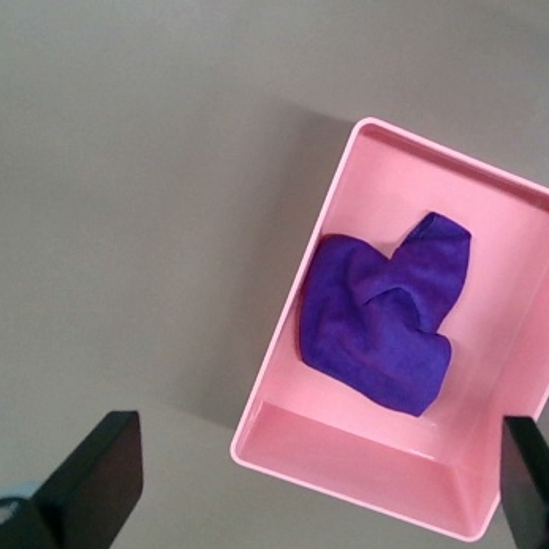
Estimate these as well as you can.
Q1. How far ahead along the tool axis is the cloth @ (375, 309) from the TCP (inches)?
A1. 16.0 in

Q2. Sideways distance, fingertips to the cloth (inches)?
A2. right 0.9 in

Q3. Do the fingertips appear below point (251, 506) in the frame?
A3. no

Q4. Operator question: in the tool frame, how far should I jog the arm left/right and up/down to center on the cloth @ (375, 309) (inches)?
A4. right 0.9 in, down 3.4 in

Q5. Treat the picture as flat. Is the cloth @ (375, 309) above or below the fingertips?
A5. above

